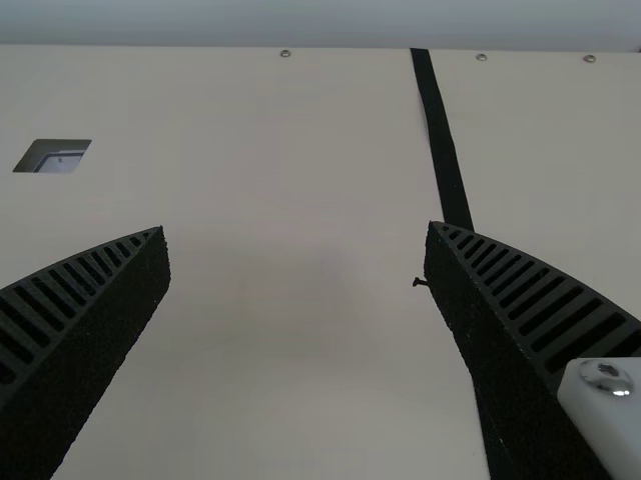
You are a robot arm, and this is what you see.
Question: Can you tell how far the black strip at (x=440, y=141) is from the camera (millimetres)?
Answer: Somewhere near 408 millimetres.

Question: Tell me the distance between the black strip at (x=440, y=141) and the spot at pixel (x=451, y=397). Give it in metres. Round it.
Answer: I get 0.26 metres.

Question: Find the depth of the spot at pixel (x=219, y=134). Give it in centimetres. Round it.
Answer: It's roughly 42 centimetres from the lens.

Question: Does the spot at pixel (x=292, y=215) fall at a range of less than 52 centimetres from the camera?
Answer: Yes.

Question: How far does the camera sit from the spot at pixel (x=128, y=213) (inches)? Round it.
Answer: Maybe 14 inches.

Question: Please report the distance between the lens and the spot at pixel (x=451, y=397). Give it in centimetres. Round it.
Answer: Roughly 26 centimetres.

